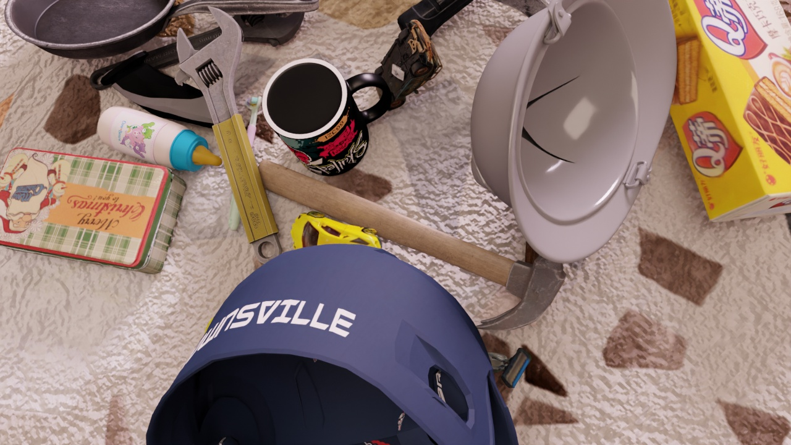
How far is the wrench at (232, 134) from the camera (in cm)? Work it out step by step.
Edges: (211, 6), (258, 261)
Actual size across the line of sight ≈ 26.9 cm
Size in pixels = √((258 − 211)² + (261 − 6)²) = 259 px
Focal length ≈ 570 px
Distance = focal length × actual size ÷ size in pixels = 570 × 26.9 ÷ 259 = 59.2 cm
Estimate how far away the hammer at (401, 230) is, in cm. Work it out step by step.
Edges: (263, 184), (560, 289)
Actual size across the line of sight ≈ 30.3 cm
Size in pixels = √((560 − 263)² + (289 − 184)²) = 315 px
Distance = focal length × actual size ÷ size in pixels = 570 × 30.3 ÷ 315 = 54.8 cm
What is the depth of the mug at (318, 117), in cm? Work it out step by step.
Edges: (262, 103), (390, 103)
Actual size across the line of sight ≈ 12.8 cm
Size in pixels = 390 − 262 = 128 px
Distance = focal length × actual size ÷ size in pixels = 570 × 12.8 ÷ 128 = 57.0 cm
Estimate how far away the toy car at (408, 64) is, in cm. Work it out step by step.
Edges: (416, 19), (390, 109)
Actual size across the line of sight ≈ 9.5 cm
Size in pixels = √((416 − 390)² + (109 − 19)²) = 94 px
Distance = focal length × actual size ÷ size in pixels = 570 × 9.5 ÷ 94 = 57.6 cm
